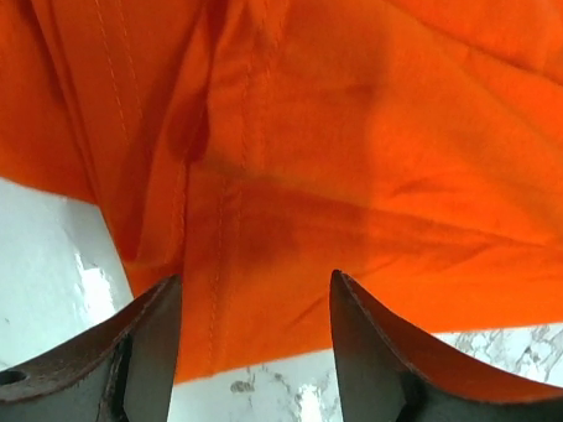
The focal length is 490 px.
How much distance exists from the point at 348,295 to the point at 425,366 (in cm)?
4.4

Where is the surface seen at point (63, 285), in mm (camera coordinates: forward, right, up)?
(165, -76, -26)

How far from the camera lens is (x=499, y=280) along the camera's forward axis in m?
0.204

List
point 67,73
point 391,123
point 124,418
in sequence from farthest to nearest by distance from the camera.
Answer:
point 391,123, point 67,73, point 124,418

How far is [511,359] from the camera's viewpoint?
0.246m

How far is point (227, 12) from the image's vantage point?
0.443ft

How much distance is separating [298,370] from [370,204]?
0.083 m

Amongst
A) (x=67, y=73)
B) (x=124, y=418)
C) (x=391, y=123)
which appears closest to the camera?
(x=124, y=418)

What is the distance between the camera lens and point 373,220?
18.1 centimetres

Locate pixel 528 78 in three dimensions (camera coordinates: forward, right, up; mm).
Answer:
(167, 83, 44)

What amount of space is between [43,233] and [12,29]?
0.064m

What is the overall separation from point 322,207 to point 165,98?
0.216ft

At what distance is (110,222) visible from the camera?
155 mm

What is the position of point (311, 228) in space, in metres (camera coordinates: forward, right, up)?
(0.176, 0.011, -0.006)

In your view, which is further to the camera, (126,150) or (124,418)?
(126,150)

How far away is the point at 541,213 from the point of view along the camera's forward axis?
17.8cm

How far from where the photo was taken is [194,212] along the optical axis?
0.160m

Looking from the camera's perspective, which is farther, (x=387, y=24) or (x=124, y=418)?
(x=387, y=24)

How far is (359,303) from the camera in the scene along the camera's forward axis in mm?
115

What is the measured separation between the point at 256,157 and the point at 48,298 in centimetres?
8.8

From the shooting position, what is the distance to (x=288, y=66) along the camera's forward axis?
0.469ft

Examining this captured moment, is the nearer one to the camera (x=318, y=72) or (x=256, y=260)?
(x=318, y=72)

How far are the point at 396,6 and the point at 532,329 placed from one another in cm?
17.9
